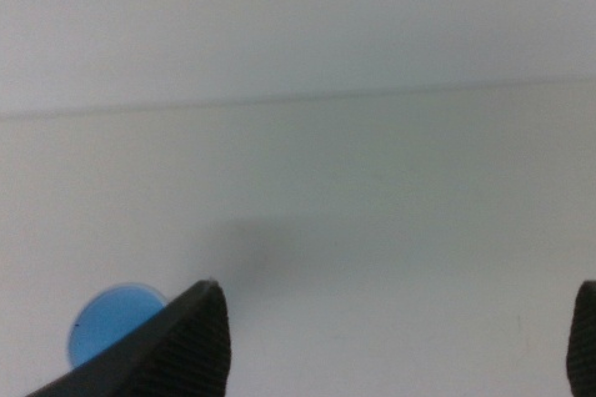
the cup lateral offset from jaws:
left by 18.5 cm
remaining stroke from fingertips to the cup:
23.5 cm
